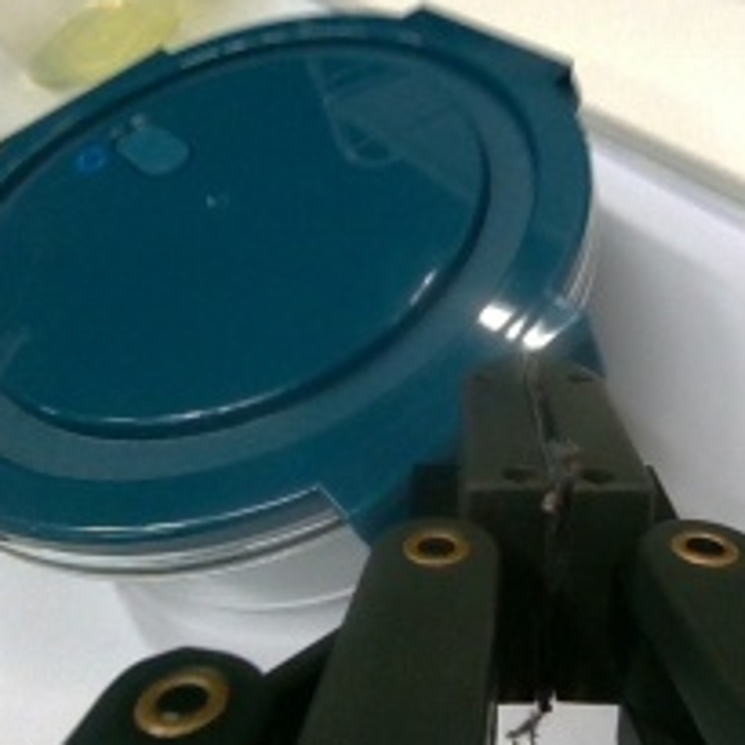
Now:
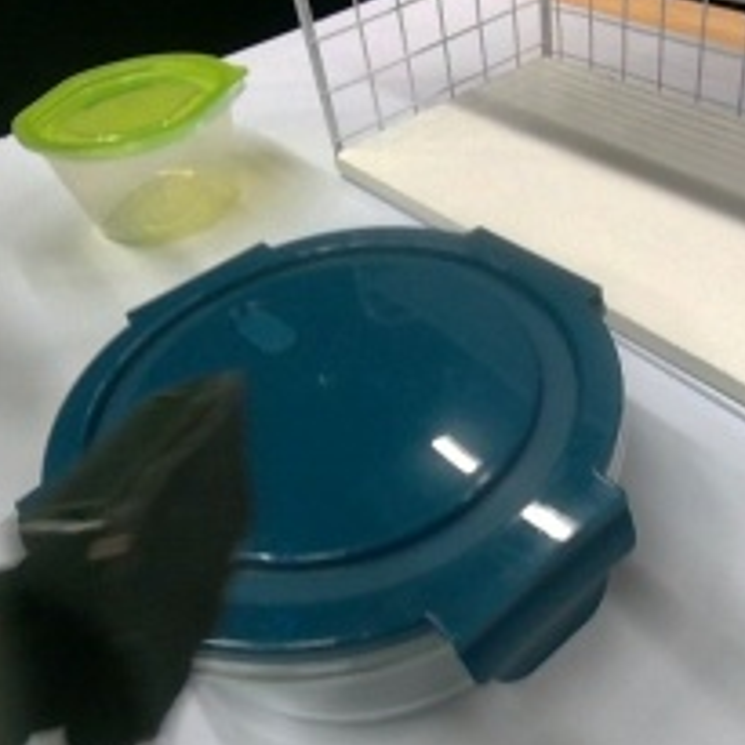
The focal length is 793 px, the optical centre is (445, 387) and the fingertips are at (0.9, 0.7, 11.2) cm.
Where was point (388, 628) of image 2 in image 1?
[268, 503]
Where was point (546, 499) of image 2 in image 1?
[483, 330]
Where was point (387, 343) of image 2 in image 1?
[298, 151]
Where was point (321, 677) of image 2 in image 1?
[178, 570]
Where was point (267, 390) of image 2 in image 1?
[145, 218]
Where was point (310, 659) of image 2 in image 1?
[163, 548]
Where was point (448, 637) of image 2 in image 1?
[344, 513]
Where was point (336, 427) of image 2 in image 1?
[226, 256]
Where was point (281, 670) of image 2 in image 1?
[129, 562]
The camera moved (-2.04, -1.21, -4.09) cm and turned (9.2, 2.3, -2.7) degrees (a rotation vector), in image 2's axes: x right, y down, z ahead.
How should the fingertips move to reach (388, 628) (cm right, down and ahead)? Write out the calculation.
Same point in image 1: (268, 503)
Lens distortion: small
With the camera's turn undone = (268, 503) rotated by (-9.2, -2.3, 2.7) degrees = (218, 629)
Shift in x = 218 − 388 = -170 px
Pixels from centre = 218 − 445 = -227 px
Depth = (focal length × move right − pixels from centre × move ahead) / shift = (793 × (-2.04) − (-227) × (-4.09)) / (-170) = (-1617.72 − 928.43) / (-170) = -2546.15 / (-170) = 15.0 cm
Right of the camera = (x − centre x) × depth / focal length = (388 − 445) × 15.0 / 793 = -1.1 cm
Down from the camera = (y − centre y) × depth / focal length = (628 − 387) × 15.0 / 793 = 4.6 cm
Offset = (right, down, depth) − fingertips = (-1.1, 4.6, 15.0) − (0.9, 0.7, 11.2) = (-2.0, 3.9, 3.8) cm
Between the fingers? no
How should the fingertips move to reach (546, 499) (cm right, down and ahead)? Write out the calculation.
Same point in image 1: (483, 330)
Lens distortion: small
With the camera's turn undone = (483, 330) rotated by (-9.2, -2.3, 2.7) degrees = (451, 459)
Shift in x = 451 − 546 = -95 px
Pixels from centre = 451 − 445 = 6 px
Depth = (focal length × move right − pixels from centre × move ahead) / shift = (793 × (-2.04) − 6 × (-4.09)) / (-95) = (-1617.72 − (-24.54)) / (-95) = -1593.18 / (-95) = 16.8 cm
Right of the camera = (x − centre x) × depth / focal length = (546 − 445) × 16.8 / 793 = 2.1 cm
Down from the camera = (y − centre y) × depth / focal length = (499 − 387) × 16.8 / 793 = 2.4 cm
Offset = (right, down, depth) − fingertips = (2.1, 2.4, 16.8) − (0.9, 0.7, 11.2) = (1.2, 1.7, 5.6) cm
Between the fingers? no
